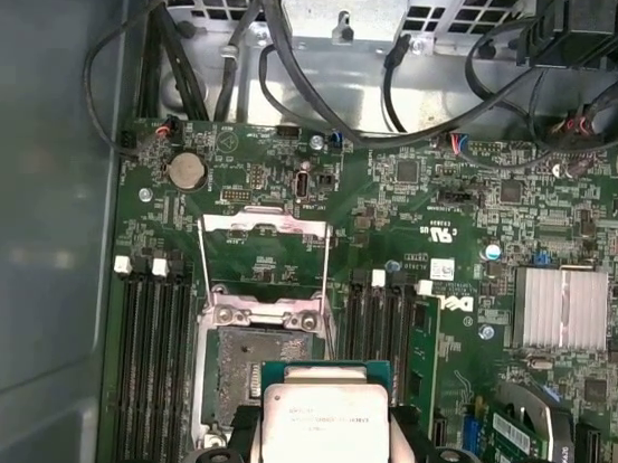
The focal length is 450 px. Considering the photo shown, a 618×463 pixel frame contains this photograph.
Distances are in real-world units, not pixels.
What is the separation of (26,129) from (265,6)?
4.26 inches

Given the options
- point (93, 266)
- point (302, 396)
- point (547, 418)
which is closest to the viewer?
point (302, 396)

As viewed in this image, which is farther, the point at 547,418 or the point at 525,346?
the point at 525,346

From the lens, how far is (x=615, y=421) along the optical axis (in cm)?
23.9

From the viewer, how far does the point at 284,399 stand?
149 millimetres

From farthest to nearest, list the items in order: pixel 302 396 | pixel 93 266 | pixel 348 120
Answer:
pixel 348 120, pixel 93 266, pixel 302 396

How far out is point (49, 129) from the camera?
0.187 meters

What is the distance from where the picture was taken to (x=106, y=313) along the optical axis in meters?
0.244

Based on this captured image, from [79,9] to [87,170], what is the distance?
0.243ft

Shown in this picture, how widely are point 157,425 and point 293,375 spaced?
12.9 centimetres

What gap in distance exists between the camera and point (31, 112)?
17.4 cm

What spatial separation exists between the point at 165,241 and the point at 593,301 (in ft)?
0.763

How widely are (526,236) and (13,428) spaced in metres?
0.264

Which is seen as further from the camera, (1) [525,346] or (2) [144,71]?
(2) [144,71]

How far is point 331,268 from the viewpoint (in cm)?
24.7

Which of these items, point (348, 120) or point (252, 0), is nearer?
point (252, 0)

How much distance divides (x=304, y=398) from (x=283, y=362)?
0.014m

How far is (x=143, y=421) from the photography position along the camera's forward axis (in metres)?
0.238

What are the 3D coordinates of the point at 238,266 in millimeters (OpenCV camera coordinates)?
(-39, 20, 247)

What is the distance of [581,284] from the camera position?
0.233 m

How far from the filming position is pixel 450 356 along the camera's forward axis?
0.242m

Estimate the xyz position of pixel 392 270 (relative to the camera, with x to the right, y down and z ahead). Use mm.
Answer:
(46, 21, 244)

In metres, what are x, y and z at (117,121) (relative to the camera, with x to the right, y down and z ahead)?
(-0.107, -0.061, 0.247)
